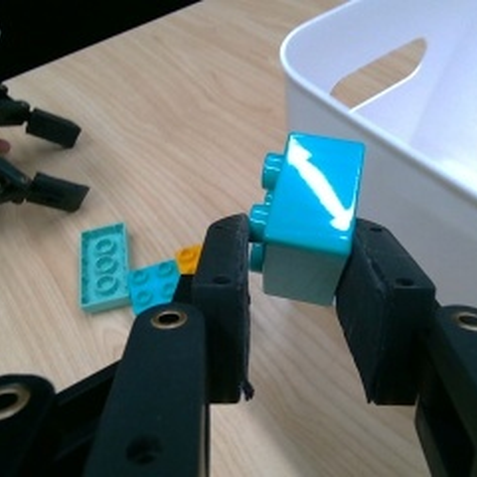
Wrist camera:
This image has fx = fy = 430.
Estimate the blue brick at x=104, y=269's real width, not how big it looks in the image. (Unit: centimeters) Round it. 3 cm
